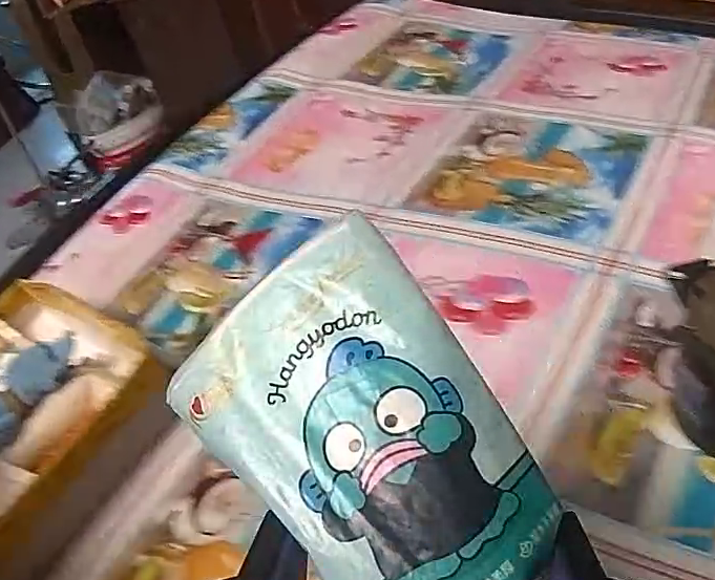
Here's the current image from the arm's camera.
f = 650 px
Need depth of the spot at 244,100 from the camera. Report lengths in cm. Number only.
55.2

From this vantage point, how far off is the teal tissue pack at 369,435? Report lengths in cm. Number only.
10.2

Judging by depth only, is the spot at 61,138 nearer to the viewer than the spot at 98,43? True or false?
false

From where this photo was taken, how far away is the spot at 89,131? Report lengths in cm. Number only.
194.3

